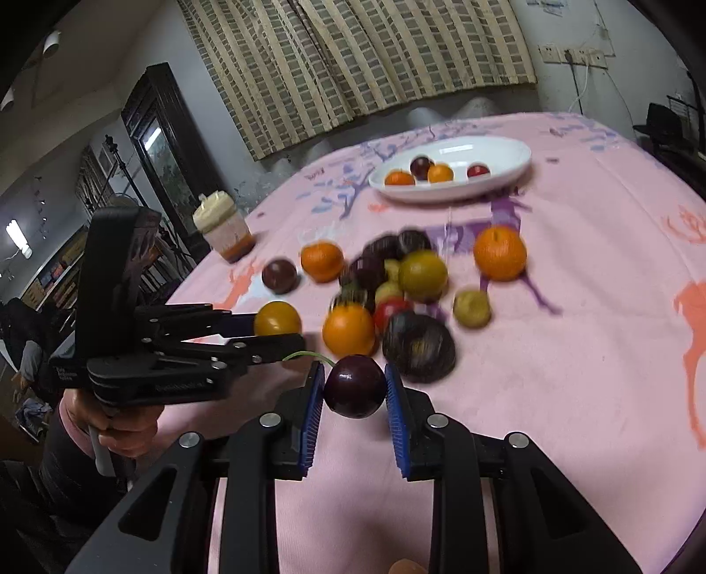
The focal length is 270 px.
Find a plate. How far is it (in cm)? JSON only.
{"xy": [506, 156], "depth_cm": 33.0}
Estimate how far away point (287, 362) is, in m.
0.218
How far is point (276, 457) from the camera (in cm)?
6.4
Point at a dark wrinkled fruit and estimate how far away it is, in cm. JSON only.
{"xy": [418, 343], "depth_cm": 15.0}
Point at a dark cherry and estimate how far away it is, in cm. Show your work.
Pixel: (280, 277)
Opposite edges: (267, 263), (292, 288)
Span in the image = √((292 − 267)² + (288 − 263)²) = 35 px
Actual span ≈ 4.0 cm
Depth = focal length × actual span / span in the image = 270 × 4.0 / 35 = 30.9 cm
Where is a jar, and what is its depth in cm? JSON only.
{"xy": [216, 218], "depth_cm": 40.0}
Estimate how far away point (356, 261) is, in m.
0.211
